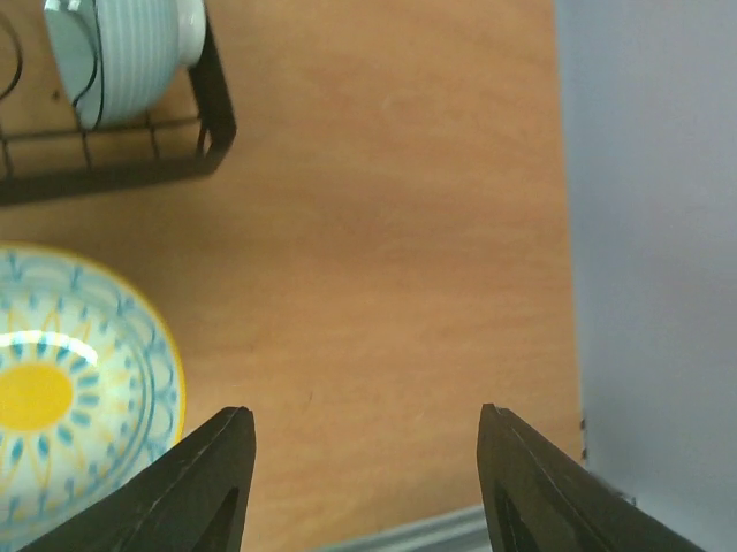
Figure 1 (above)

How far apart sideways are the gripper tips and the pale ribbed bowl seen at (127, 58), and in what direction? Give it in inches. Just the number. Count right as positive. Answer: -4
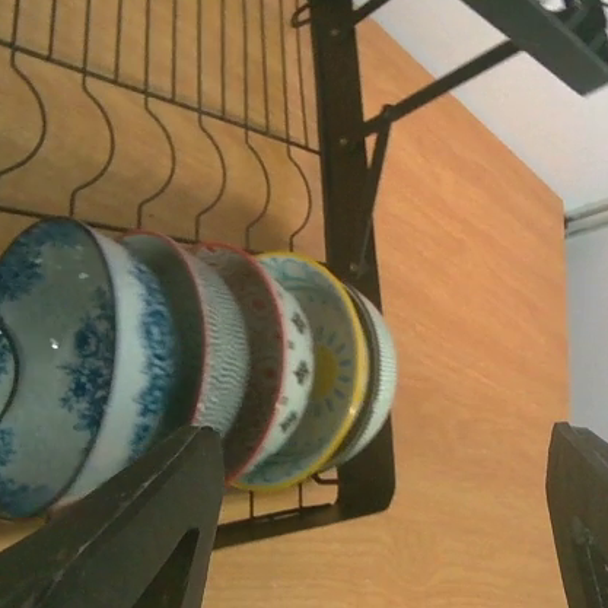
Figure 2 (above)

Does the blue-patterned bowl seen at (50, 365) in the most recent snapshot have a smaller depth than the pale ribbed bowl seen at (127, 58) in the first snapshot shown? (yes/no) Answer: no
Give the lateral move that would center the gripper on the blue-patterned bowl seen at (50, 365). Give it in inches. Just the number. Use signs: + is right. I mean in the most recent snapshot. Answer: -6
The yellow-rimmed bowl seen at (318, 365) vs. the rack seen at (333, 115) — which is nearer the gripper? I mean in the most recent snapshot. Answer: yellow-rimmed bowl
